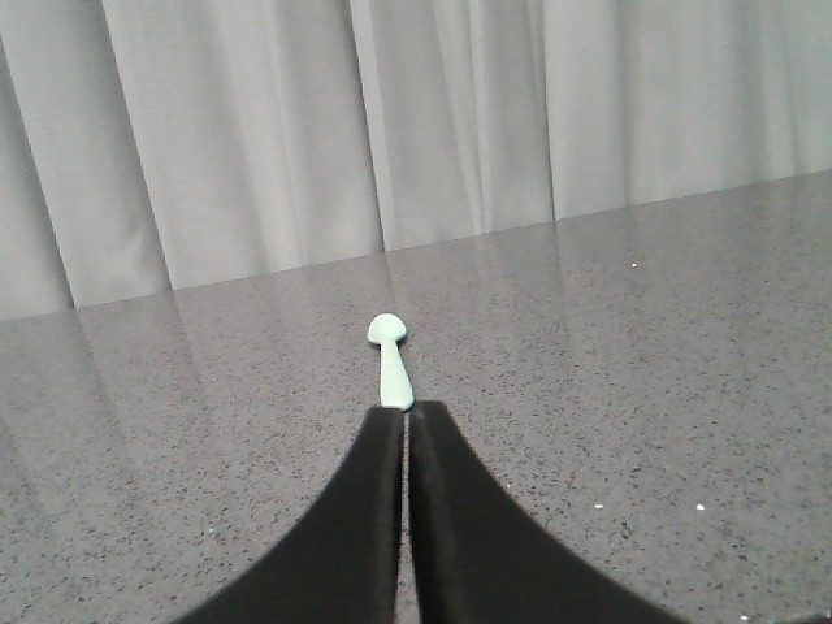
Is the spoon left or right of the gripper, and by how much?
0.005 metres to the left.
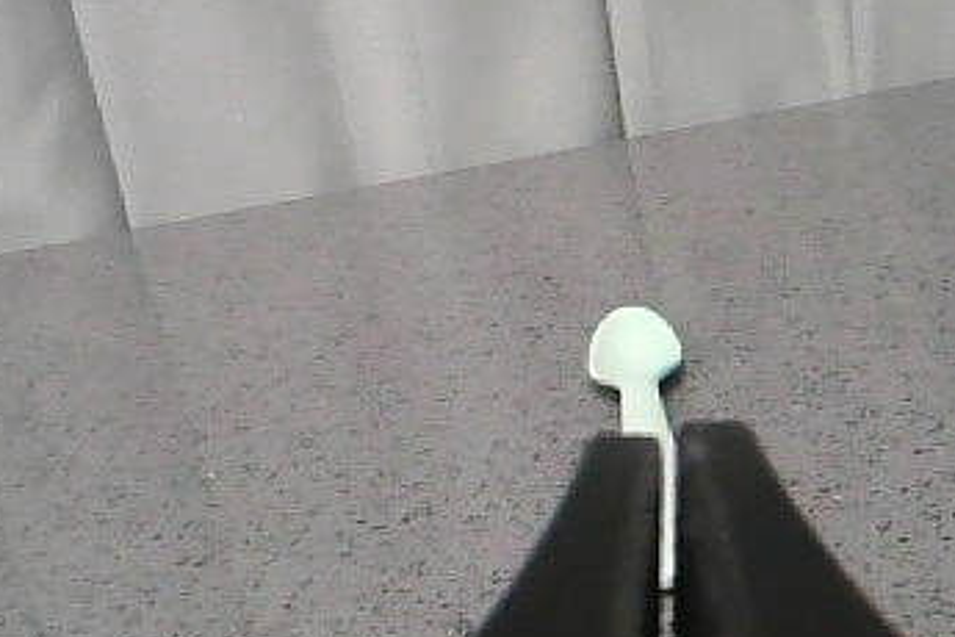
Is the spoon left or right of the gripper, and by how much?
0.002 metres to the left.
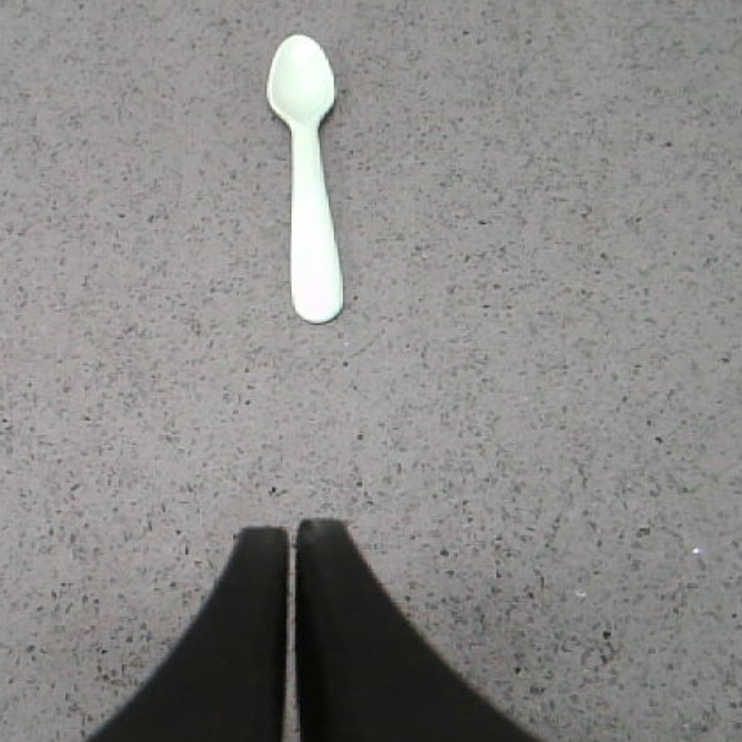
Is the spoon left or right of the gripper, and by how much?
0.012 metres to the right.
